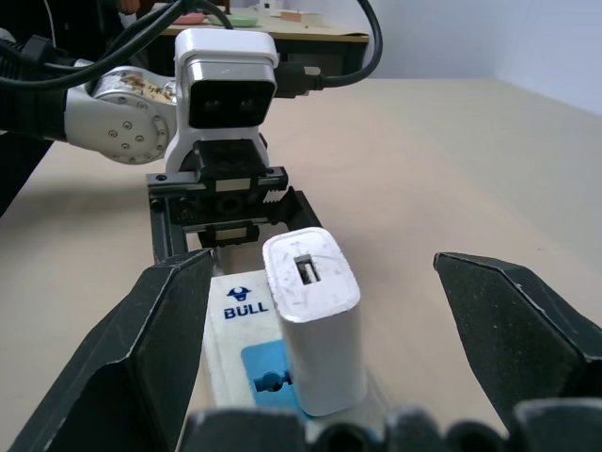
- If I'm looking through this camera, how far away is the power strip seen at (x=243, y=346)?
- 143 mm.
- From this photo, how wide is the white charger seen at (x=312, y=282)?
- 22 mm.
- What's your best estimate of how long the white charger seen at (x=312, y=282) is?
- 60 mm.
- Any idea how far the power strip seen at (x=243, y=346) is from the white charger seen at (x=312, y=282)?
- 53 mm.
